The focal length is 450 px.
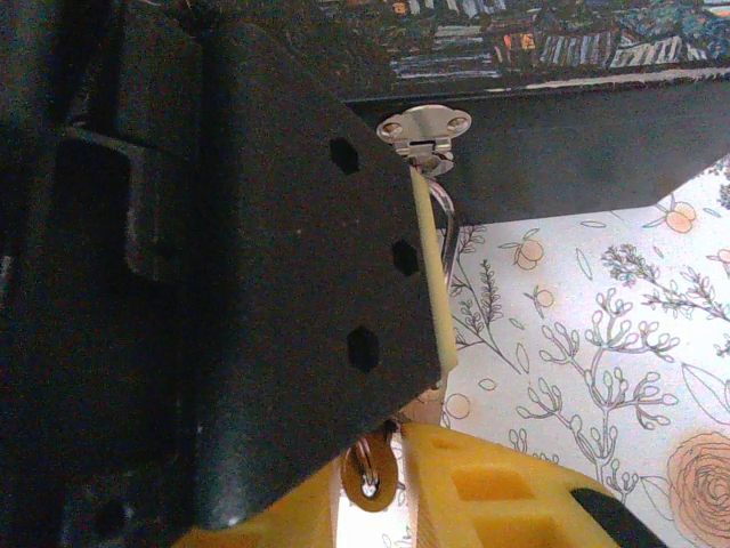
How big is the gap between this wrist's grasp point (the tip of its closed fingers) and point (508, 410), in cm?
8.7

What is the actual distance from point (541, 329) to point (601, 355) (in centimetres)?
2.5

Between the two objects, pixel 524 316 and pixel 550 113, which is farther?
pixel 524 316

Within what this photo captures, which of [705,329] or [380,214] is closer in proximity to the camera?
[380,214]

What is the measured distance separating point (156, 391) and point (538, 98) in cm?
10.1

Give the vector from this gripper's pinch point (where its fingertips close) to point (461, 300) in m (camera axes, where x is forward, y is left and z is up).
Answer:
(0.082, -0.035, 0.025)

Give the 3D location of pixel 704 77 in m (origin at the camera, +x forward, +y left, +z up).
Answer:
(0.105, -0.080, 0.047)

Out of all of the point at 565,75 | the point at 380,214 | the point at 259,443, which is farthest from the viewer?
the point at 565,75

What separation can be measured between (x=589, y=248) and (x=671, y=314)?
0.040 meters

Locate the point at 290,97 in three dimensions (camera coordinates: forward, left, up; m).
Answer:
(0.058, 0.010, 0.023)

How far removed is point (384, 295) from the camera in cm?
6.0

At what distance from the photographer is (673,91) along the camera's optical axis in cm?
10.8

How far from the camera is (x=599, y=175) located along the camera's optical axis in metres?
0.150

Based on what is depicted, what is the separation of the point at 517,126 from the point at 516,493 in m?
0.087

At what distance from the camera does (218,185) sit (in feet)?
0.164

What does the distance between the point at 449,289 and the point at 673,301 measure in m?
0.090

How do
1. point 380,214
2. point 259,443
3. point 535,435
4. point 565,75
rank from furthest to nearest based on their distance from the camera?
point 535,435 > point 565,75 > point 380,214 > point 259,443

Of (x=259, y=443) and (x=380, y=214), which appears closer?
(x=259, y=443)

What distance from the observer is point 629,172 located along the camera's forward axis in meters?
0.150

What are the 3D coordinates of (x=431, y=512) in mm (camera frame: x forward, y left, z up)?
(62, -9, -33)

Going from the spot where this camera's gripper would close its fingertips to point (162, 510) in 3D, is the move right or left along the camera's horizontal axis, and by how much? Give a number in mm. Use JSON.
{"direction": "left", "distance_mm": 20}

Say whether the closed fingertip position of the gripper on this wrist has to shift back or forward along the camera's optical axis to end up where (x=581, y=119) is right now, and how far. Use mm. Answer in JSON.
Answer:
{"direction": "forward", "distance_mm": 22}

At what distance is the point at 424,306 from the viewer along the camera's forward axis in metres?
0.066

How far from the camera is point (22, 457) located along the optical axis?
0.035m

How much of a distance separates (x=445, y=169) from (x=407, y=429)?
0.078 metres

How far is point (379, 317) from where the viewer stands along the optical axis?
0.192 ft

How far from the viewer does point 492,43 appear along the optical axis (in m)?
0.106
